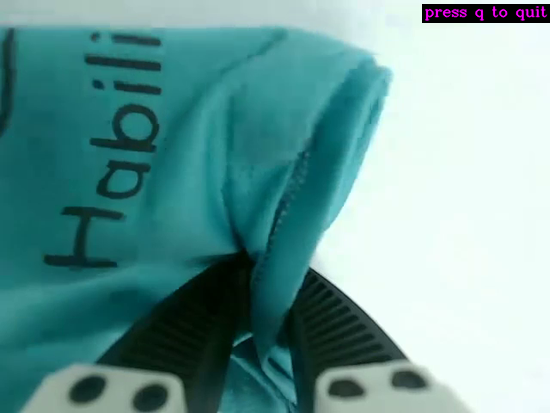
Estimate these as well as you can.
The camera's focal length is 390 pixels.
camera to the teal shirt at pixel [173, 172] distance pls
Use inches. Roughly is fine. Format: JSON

{"answer_in": 5}

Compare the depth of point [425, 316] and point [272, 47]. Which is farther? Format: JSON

{"answer": "point [425, 316]"}

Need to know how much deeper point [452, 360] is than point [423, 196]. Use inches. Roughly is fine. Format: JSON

{"answer_in": 1}

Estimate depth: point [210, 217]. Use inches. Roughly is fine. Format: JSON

{"answer_in": 5}

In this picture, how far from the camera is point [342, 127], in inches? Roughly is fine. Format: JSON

{"answer_in": 4}

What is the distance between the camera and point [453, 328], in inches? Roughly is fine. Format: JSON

{"answer_in": 6}

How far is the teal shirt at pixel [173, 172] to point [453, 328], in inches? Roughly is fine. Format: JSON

{"answer_in": 5}

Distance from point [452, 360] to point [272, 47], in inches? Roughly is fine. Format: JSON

{"answer_in": 5}

